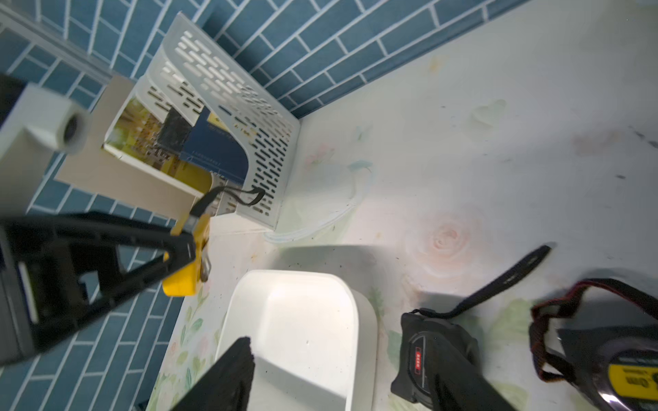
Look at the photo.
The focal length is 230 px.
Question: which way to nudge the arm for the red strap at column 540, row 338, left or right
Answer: Right.

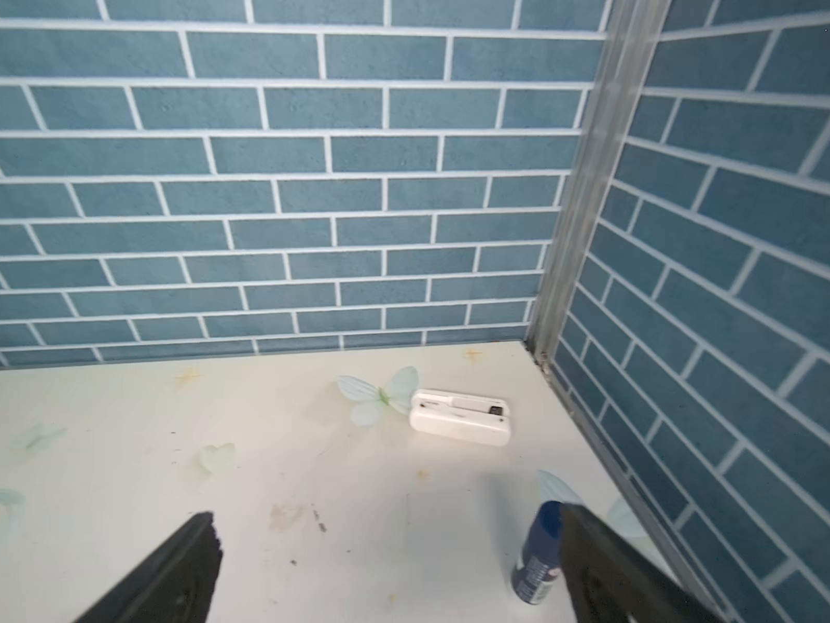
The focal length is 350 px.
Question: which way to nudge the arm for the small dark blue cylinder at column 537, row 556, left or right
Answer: Right.

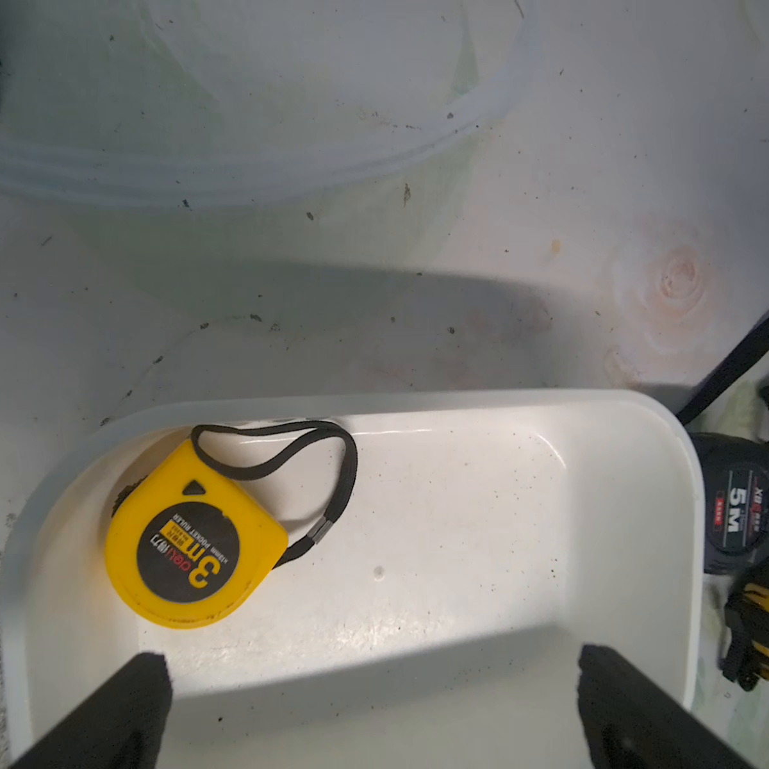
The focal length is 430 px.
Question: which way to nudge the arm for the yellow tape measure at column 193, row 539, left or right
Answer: Left.

